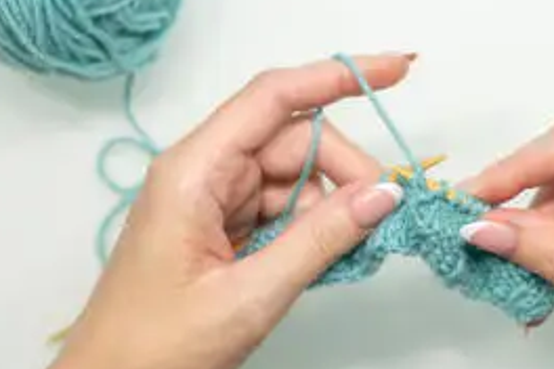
Q: How far apart, point to point, are the turquoise knitted swatch @ [427, 235] and the point at [13, 162]? Tell me briefly.
A: Roughly 19.9cm in a straight line.
Q: How far into the scene is the turquoise knitted swatch @ [427, 235], counting from the camera? Tell me briefly.
A: Around 54.7cm.
Q: What's the 3D distance the point at [475, 82] to the point at [156, 74]? Tell me briefly.
A: Straight line: 12.6cm.
Q: Tell me how far into the scene the point at [13, 162] sits, measured from the camera. Tell me briefly.
A: Around 65.9cm.
Q: From where the camera sits, does the point at [82, 365] lie nearer than the point at [156, 74]? True or false?
A: true
